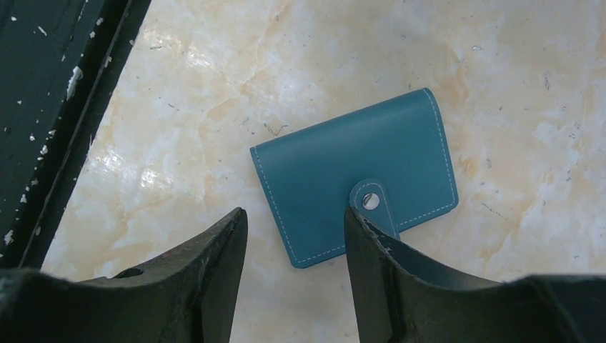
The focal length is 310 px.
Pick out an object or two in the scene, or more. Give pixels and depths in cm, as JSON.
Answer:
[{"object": "blue flat case", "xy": [354, 175], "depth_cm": 16.8}]

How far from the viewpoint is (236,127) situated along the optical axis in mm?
178

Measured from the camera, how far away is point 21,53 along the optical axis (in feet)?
0.524

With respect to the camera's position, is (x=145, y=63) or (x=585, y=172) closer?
(x=145, y=63)

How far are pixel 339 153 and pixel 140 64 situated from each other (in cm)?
12.0

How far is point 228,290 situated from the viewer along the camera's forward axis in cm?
10.9

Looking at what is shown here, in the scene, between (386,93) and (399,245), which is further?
(386,93)

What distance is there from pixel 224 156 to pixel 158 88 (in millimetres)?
52

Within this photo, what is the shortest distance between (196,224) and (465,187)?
0.553 ft

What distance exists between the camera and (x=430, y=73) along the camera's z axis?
18.4cm

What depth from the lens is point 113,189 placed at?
17.6cm

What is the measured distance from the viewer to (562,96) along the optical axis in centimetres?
19.4

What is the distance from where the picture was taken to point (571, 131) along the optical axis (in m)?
0.197

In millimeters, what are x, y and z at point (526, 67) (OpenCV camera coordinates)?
(138, -66, 189)

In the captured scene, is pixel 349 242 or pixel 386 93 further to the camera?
pixel 386 93

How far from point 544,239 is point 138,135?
26.6 cm

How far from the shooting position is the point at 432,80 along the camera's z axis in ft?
0.606

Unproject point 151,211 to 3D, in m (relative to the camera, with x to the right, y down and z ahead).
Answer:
(-0.088, 0.022, 0.179)
